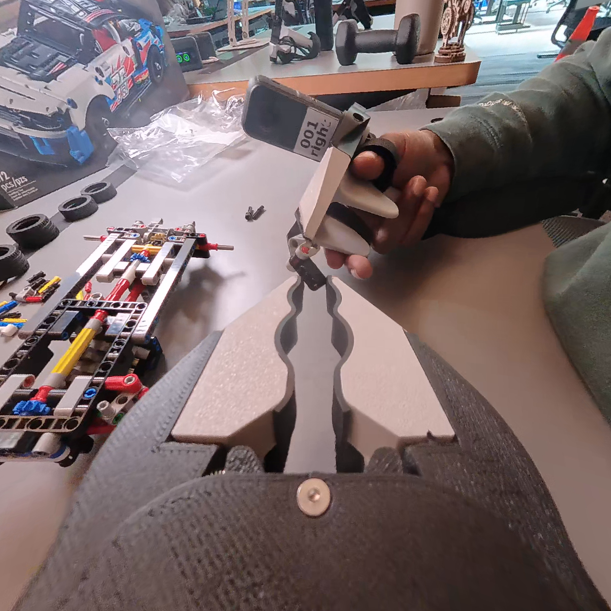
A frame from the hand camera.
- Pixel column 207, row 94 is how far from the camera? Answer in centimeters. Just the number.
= 58.6
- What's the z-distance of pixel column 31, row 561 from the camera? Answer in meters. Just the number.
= 0.148
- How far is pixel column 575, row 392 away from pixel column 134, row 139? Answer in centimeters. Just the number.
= 63.6
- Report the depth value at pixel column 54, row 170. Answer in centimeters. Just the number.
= 45.8
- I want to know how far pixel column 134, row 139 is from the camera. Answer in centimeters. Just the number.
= 47.5
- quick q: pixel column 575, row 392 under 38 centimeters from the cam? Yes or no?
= yes
